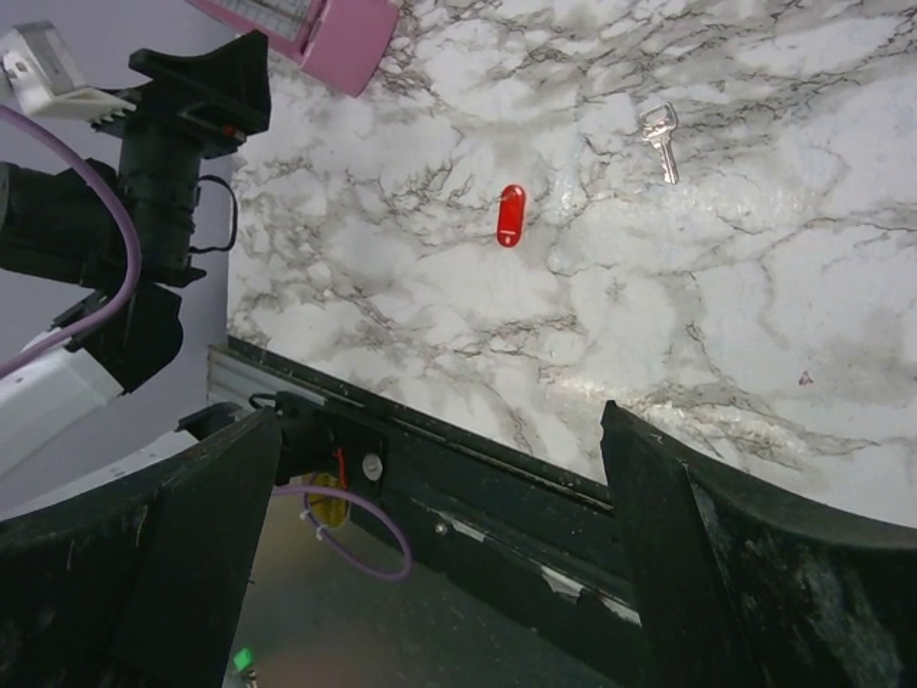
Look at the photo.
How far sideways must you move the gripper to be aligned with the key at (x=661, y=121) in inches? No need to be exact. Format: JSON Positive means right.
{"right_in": 5}
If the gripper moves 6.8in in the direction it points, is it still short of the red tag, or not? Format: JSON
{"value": true}
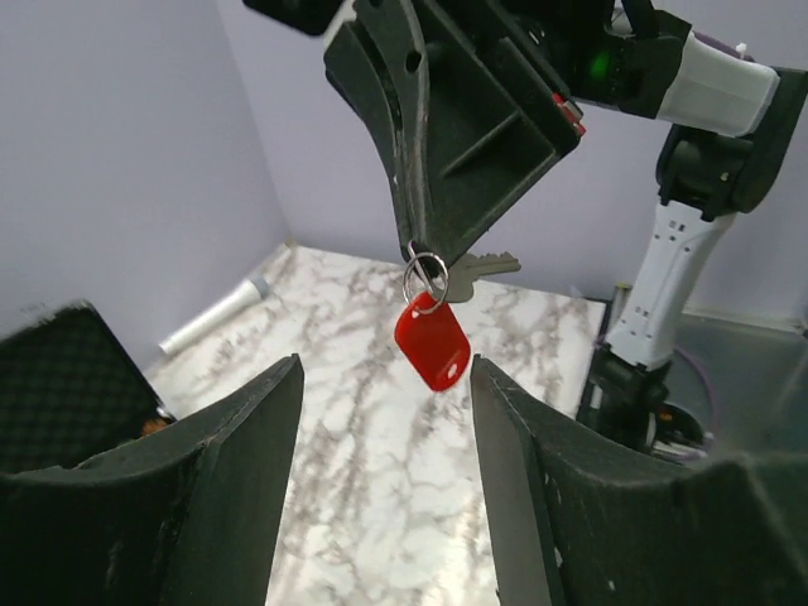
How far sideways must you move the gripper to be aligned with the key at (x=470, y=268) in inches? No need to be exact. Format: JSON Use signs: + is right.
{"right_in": 1}
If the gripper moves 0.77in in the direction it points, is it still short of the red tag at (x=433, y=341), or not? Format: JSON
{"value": false}
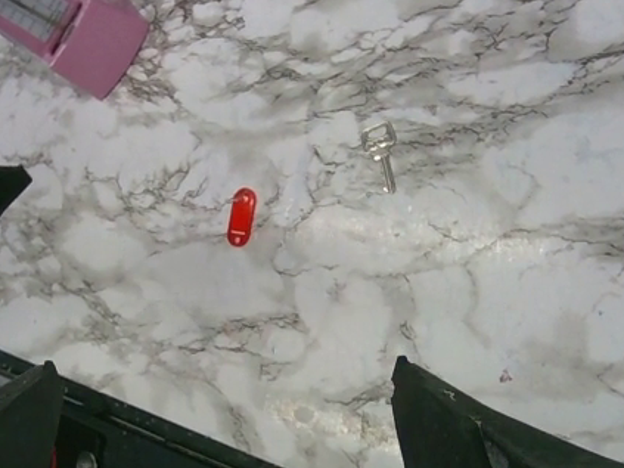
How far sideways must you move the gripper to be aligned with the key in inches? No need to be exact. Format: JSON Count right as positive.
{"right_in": 4}
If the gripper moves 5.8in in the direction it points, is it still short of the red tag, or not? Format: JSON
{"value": true}
